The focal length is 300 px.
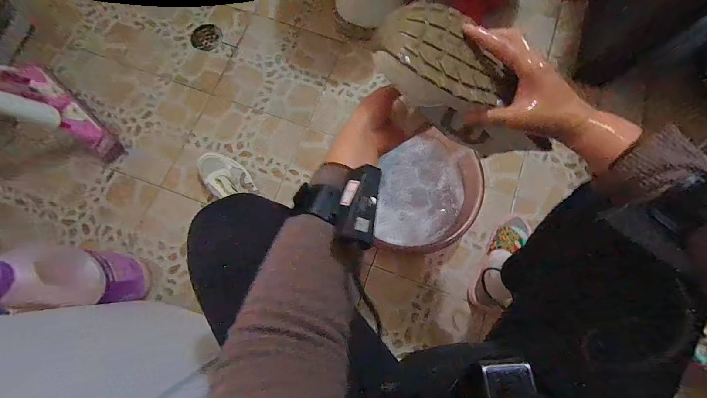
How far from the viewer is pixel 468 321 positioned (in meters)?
0.717

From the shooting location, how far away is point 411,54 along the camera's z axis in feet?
0.967

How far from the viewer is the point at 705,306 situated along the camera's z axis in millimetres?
285

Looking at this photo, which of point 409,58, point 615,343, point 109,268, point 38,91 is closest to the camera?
point 409,58

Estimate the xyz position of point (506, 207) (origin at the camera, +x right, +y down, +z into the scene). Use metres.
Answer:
(0.400, 0.022, 0.785)

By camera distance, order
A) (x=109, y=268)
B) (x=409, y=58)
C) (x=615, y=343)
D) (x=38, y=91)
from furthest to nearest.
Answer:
(x=38, y=91) > (x=109, y=268) > (x=615, y=343) > (x=409, y=58)

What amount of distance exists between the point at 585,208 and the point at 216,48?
0.969 metres

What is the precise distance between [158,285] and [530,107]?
86.5 centimetres

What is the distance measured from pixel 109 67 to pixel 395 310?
3.365 feet

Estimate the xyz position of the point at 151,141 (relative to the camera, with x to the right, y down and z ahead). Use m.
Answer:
(-0.549, -0.157, 0.815)

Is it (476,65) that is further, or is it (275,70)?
(275,70)

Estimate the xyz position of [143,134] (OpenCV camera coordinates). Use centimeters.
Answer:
(-57.0, -17.6, 81.7)

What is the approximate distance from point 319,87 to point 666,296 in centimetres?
80.1

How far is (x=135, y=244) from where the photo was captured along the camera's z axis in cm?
74.8

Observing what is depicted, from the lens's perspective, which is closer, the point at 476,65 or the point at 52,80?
the point at 476,65

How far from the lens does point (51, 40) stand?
79.4cm

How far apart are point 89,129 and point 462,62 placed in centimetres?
91.2

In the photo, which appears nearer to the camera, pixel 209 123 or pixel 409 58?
pixel 409 58

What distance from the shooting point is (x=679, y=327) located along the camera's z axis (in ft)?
1.005

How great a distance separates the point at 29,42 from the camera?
0.756 metres

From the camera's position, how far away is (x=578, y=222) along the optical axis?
0.410 metres

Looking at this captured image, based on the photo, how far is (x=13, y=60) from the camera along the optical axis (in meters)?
0.710

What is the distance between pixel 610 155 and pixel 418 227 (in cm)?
46.1
